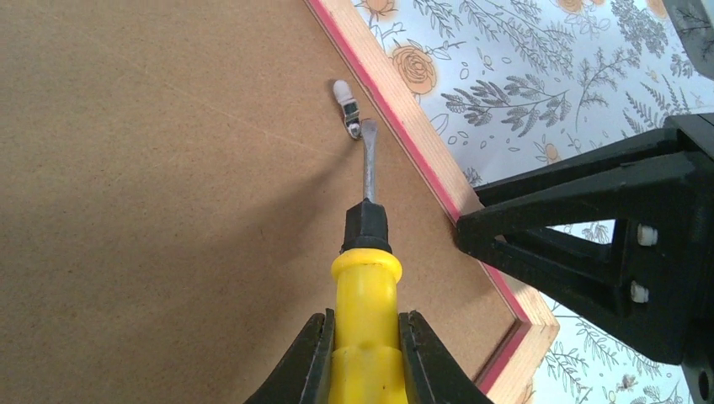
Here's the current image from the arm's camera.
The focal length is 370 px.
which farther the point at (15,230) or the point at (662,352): the point at (662,352)
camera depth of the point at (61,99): 10 centimetres
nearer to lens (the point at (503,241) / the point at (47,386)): the point at (47,386)
